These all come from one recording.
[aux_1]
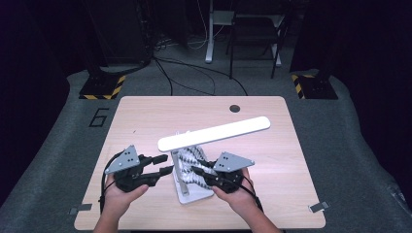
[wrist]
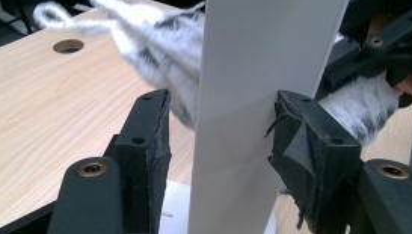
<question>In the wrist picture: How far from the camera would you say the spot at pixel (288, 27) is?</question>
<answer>92 millimeters</answer>
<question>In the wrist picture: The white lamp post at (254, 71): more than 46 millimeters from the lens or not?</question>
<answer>Yes</answer>
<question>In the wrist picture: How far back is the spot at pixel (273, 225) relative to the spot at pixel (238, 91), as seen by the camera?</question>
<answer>195 millimeters</answer>
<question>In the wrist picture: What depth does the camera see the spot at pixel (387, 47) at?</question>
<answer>152 millimeters</answer>
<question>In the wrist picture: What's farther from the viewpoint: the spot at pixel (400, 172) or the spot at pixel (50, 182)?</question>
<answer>The spot at pixel (50, 182)</answer>
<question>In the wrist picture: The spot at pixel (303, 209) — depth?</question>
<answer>85 millimeters</answer>
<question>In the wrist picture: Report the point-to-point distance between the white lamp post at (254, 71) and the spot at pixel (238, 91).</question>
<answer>16 millimeters</answer>
